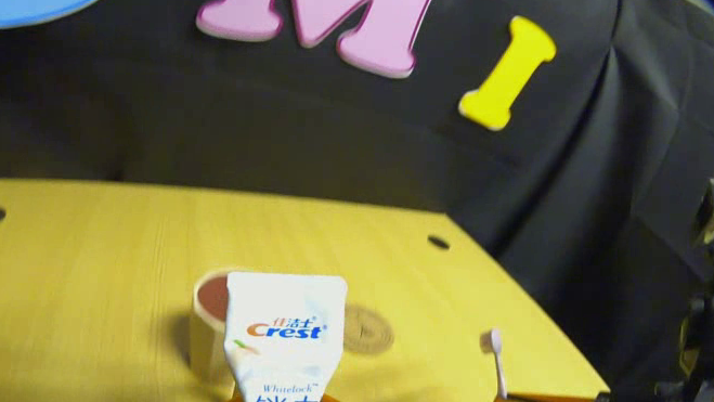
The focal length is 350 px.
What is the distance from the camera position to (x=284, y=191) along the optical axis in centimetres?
63.4

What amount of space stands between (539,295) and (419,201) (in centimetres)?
51.7

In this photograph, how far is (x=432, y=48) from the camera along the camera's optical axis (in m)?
0.539

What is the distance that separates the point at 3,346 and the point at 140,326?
15.7 centimetres

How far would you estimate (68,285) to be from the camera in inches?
10.88

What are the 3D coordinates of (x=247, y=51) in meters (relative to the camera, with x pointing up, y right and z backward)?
(0.244, -0.139, -0.429)

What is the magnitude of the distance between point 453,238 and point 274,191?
0.431m

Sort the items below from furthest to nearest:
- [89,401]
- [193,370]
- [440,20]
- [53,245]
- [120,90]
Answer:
[440,20]
[120,90]
[53,245]
[193,370]
[89,401]

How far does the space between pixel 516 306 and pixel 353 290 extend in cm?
36.2

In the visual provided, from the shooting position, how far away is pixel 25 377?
157mm

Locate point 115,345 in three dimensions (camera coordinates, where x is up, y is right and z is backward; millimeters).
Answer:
(-153, -227, -244)

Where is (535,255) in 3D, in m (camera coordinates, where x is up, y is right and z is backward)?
(-0.158, 0.537, -0.922)

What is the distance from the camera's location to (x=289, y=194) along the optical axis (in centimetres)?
64.5

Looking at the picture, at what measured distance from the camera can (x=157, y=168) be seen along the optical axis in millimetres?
497

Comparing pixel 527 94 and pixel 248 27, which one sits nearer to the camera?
pixel 248 27

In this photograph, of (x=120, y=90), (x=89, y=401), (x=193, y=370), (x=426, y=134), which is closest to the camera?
(x=89, y=401)

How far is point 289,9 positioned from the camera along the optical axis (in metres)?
0.409

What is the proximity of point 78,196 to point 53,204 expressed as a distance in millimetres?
49

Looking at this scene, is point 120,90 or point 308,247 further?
point 308,247

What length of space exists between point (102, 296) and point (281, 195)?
39.9 centimetres

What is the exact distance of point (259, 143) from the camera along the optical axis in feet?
1.789

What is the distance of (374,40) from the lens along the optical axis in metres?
0.491

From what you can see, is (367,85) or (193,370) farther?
(367,85)
